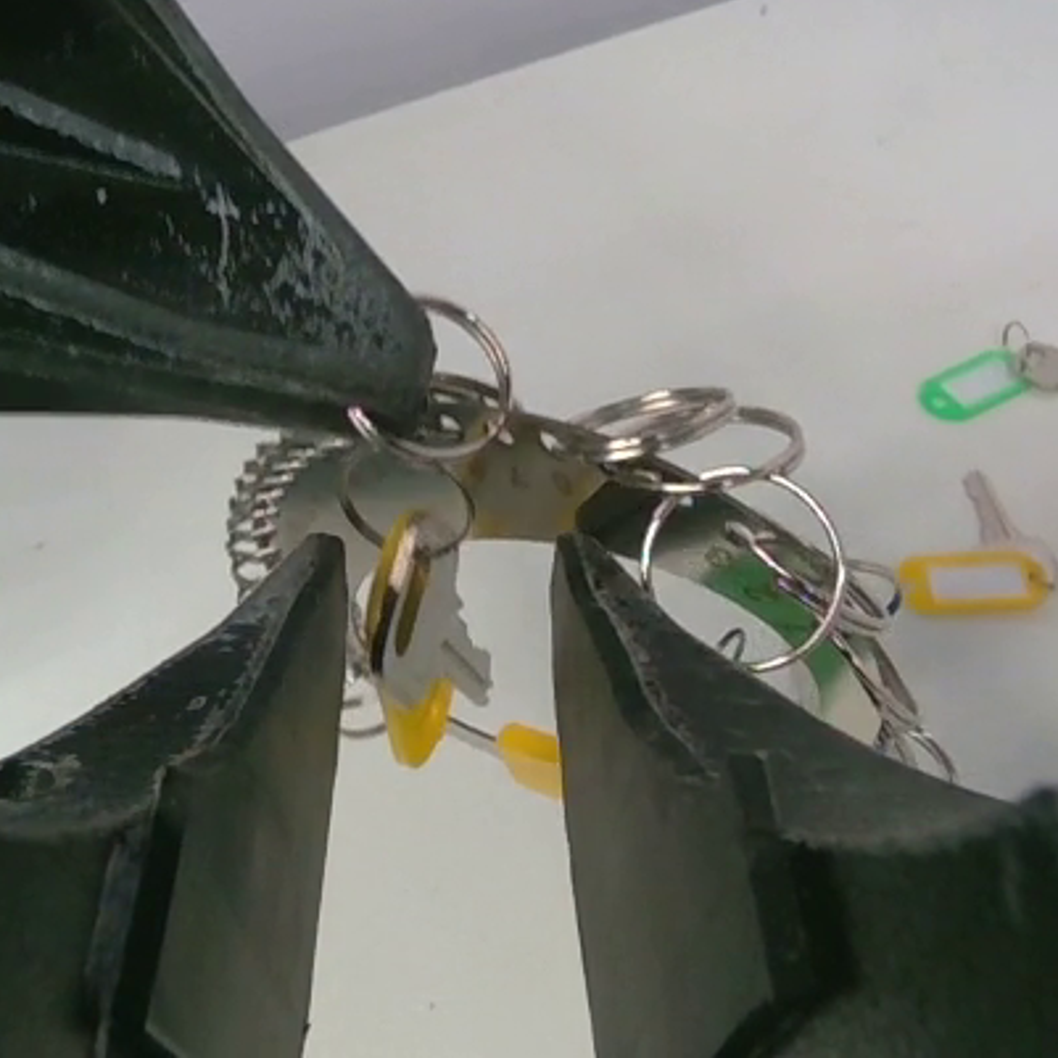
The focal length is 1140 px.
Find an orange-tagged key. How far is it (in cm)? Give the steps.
Pixel: (990, 581)
Edges: (904, 589), (1049, 577)
Size in pixels = √((1049 − 904)² + (589 − 577)²) = 145 px
Physical size ≈ 4.7 cm
Distance = focal length × physical size ÷ size in pixels = 1140 × 4.7 ÷ 145 = 37.0 cm
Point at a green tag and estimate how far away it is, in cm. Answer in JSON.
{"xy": [982, 383], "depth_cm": 43.9}
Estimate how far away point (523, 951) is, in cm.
30.7
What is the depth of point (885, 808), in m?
0.067
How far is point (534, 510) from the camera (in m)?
0.146
